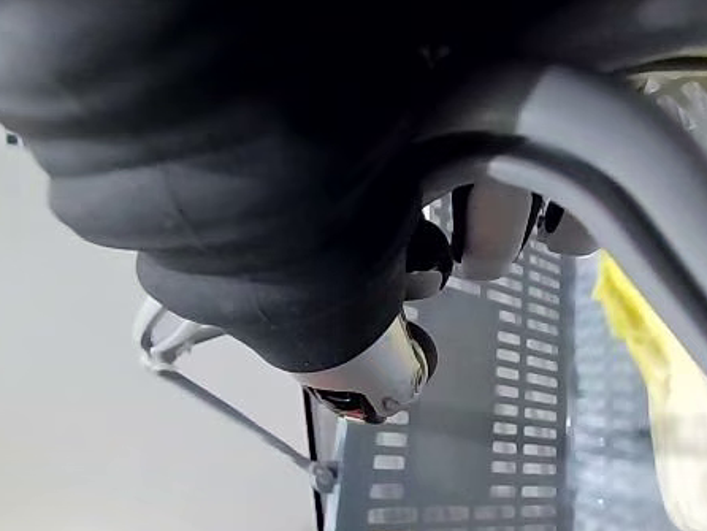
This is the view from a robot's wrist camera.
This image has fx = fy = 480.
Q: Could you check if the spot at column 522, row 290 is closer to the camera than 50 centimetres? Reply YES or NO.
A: YES
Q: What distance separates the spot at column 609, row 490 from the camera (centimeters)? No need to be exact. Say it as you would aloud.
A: twenty-nine centimetres
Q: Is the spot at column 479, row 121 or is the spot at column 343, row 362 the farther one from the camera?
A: the spot at column 343, row 362
